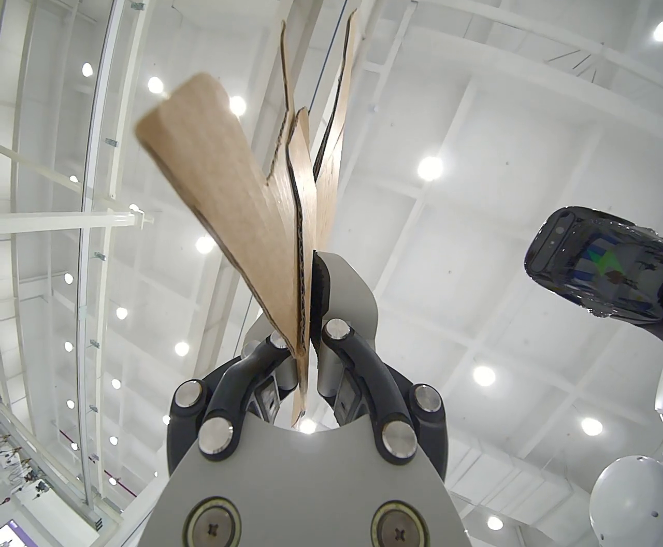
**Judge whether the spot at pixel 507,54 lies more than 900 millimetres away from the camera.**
Yes

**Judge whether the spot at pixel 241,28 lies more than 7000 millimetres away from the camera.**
No

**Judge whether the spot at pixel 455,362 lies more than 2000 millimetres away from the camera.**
Yes

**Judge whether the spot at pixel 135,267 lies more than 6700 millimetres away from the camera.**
No

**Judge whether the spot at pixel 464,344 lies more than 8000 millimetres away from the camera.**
No

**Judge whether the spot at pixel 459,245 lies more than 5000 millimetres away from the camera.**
No

